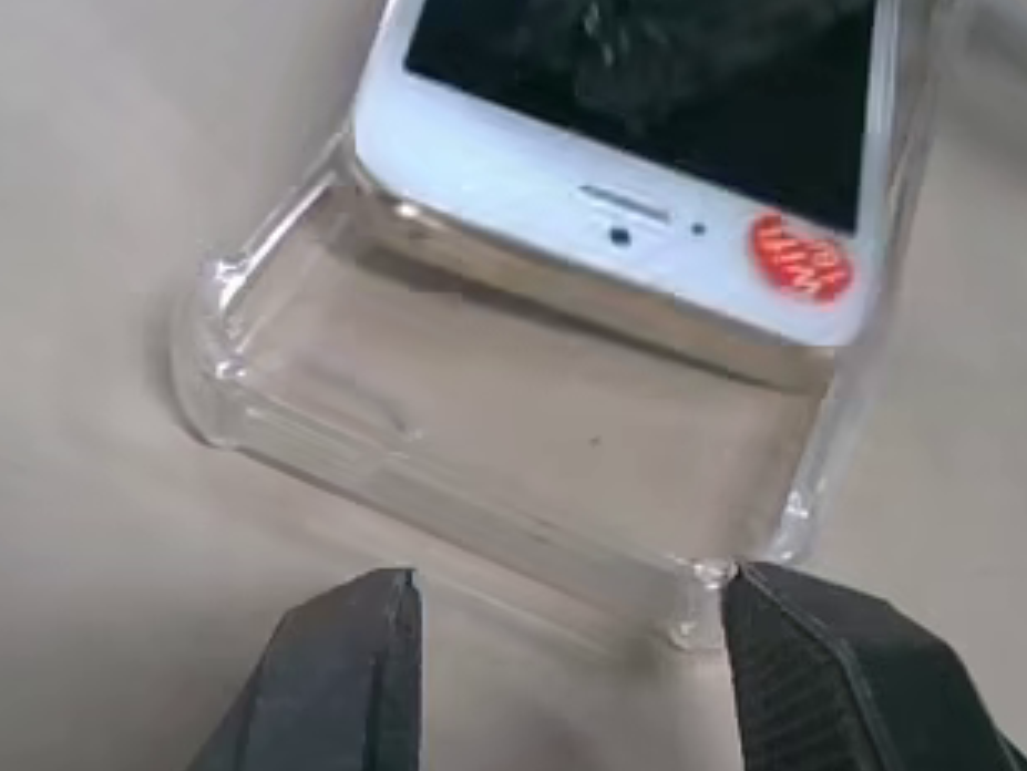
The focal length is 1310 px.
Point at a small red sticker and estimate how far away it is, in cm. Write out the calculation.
Position in the image: (799, 260)
Opposite edges: (749, 237), (847, 286)
Size in pixels = √((847 - 749)² + (286 - 237)²) = 110 px
True size ≈ 1.0 cm
Distance from the camera = focal length × true size / size in pixels = 1310 × 1.0 / 110 = 11.9 cm
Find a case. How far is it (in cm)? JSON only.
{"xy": [377, 350], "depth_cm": 12.3}
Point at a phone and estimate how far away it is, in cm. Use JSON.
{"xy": [739, 211], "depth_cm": 12.5}
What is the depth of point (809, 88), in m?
0.13
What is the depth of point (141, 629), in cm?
10.5
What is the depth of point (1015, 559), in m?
0.12
